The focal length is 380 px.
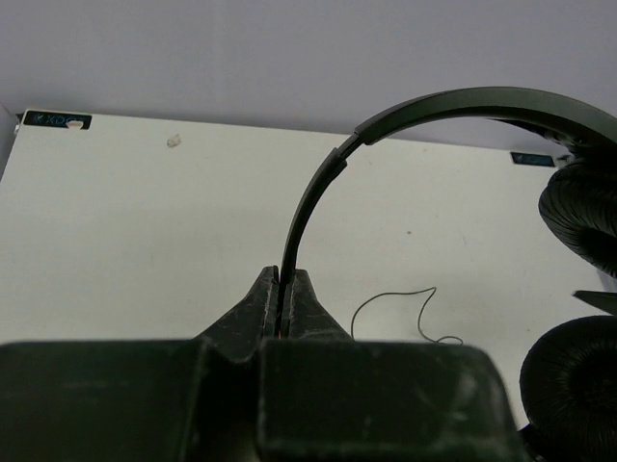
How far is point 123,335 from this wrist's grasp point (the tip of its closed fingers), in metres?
0.496

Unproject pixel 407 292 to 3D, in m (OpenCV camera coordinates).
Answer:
(0.184, 0.100, 0.655)

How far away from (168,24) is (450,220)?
23.34 inches

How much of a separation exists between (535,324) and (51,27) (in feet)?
3.027

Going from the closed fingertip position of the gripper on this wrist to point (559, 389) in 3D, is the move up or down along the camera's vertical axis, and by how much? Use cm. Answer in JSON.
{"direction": "down", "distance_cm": 5.0}

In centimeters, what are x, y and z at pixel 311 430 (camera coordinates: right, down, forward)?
(0.1, 1.6, 3.0)

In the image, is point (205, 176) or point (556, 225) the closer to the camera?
point (556, 225)

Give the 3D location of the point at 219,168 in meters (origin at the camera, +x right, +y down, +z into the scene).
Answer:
(-0.151, -0.121, 0.698)

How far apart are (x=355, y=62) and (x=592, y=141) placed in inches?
22.84

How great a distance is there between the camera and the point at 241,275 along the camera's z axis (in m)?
0.620

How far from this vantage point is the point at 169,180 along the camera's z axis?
0.672 m

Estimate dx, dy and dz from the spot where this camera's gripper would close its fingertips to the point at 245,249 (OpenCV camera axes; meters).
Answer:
(-0.089, 0.009, 0.491)

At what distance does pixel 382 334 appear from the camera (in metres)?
0.617

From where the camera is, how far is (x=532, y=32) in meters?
0.584

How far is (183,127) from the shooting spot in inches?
28.52

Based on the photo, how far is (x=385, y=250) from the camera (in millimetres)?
682

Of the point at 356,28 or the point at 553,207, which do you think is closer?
the point at 553,207

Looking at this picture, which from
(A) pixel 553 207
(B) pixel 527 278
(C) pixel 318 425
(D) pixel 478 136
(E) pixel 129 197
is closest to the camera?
(C) pixel 318 425

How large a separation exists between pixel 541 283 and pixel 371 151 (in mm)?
410

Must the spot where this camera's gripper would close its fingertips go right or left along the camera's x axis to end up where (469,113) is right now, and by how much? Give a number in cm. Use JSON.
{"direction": "right", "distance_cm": 5.4}

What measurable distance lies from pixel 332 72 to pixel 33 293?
0.591 metres

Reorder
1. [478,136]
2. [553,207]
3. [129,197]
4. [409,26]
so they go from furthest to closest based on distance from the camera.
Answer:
1. [478,136]
2. [129,197]
3. [409,26]
4. [553,207]

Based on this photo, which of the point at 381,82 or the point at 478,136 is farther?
the point at 478,136

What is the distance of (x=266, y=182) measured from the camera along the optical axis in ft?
2.302

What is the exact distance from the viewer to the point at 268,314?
97 millimetres

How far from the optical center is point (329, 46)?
60.3cm

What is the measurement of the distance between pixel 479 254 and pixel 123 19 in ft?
2.336
